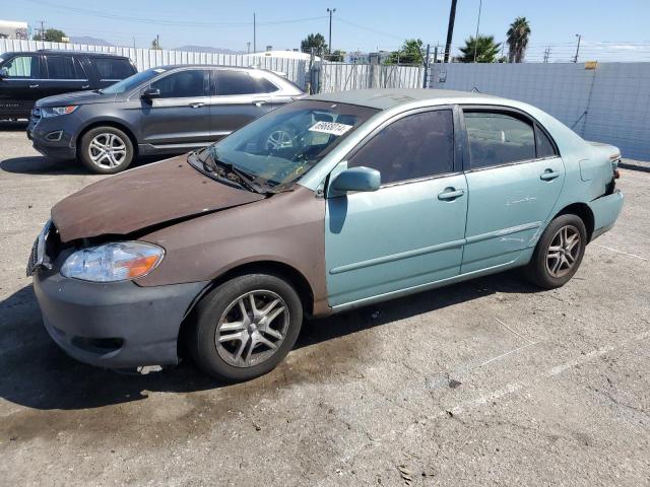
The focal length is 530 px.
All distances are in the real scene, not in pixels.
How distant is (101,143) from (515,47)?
135 ft

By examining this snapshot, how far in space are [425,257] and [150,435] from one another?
2028mm

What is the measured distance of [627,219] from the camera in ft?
23.0

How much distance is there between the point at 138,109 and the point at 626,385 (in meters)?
7.45

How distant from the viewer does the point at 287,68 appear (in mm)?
22438

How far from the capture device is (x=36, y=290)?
295 cm

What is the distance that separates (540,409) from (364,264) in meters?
1.31

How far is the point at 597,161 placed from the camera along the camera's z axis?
454 cm

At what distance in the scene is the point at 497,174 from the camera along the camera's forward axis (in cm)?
389

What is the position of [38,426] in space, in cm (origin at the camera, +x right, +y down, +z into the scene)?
(-147, 94, 273)

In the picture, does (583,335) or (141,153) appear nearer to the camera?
(583,335)

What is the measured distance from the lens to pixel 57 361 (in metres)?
3.28

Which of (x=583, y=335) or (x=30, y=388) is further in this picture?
(x=583, y=335)

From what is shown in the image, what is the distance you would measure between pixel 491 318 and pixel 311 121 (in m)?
2.03

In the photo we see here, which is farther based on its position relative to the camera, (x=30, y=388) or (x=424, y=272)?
(x=424, y=272)

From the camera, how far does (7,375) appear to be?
313 centimetres

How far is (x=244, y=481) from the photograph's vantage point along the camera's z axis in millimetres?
2420

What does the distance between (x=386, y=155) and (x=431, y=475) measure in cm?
194

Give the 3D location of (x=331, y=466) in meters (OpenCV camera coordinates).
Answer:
(0.03, 1.06, 2.53)

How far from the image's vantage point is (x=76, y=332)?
272cm

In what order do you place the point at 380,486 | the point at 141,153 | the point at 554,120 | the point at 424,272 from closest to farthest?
the point at 380,486 → the point at 424,272 → the point at 554,120 → the point at 141,153

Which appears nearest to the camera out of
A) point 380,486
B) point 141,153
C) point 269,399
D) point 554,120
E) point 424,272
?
point 380,486

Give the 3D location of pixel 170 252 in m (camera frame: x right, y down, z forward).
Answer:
(-0.80, 0.04, 2.76)
